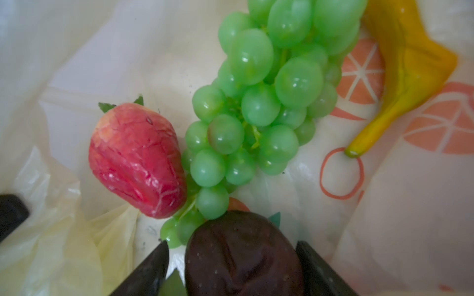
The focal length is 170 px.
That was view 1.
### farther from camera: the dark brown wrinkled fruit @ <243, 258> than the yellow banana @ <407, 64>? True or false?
false

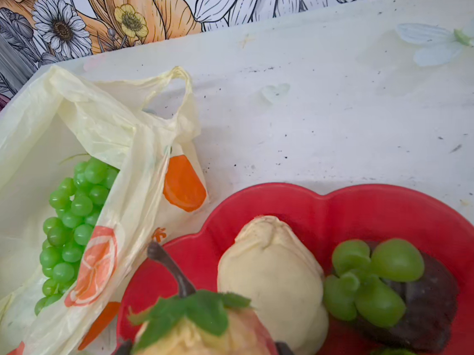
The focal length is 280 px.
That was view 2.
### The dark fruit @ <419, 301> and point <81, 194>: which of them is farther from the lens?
point <81, 194>

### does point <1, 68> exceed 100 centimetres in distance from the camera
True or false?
false

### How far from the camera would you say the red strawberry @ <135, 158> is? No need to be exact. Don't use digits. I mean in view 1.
nine centimetres

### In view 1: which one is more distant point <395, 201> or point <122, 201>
point <122, 201>

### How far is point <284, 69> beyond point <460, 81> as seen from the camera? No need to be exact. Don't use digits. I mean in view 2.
eight centimetres

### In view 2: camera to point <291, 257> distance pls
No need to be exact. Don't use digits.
sixteen centimetres

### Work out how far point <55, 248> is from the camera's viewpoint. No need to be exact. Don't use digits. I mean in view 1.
nine centimetres

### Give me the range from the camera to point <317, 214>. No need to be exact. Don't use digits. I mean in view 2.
twenty centimetres

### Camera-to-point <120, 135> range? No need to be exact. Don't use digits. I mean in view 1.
nine centimetres

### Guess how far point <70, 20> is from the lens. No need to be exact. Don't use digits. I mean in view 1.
eighteen centimetres

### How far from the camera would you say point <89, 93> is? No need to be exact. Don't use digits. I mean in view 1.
sixteen centimetres

